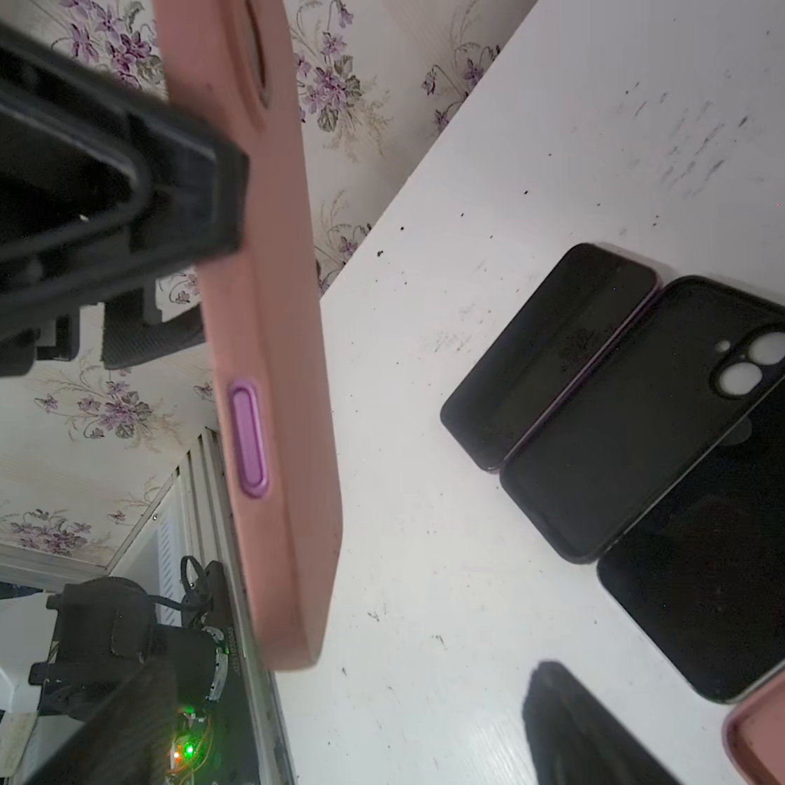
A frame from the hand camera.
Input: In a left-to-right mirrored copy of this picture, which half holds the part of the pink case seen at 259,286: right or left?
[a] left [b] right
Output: [b] right
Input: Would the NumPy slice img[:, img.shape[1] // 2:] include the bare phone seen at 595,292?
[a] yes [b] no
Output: [a] yes
